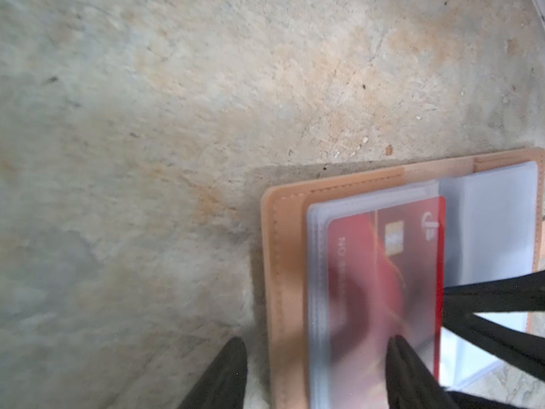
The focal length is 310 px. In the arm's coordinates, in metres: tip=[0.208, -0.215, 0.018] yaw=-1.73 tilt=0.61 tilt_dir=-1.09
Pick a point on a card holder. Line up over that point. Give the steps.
Card holder: at (284, 265)
Where the gripper would land: (295, 332)
Offset right in the picture ≈ -0.004 m
Offset up in the picture ≈ 0.023 m
Picture right, in the arm's axes = (cos(yaw), sin(yaw)) = (cos(-1.73), sin(-1.73)) = (-0.159, -0.987)
Picture up, in the arm's axes = (-sin(yaw), cos(yaw)) = (0.987, -0.159)
Move = offset right × picture right + offset up × picture up = -0.004 × (-0.159, -0.987) + 0.023 × (0.987, -0.159) = (0.023, 0.000) m
Goal = tip + move = (0.208, -0.215) + (0.023, 0.000) = (0.231, -0.215) m
Distance to move = √(0.023² + 0.000²) = 0.023 m
Lined up to begin with (within 0.02 m)? 0.023 ≥ 0.02, so no
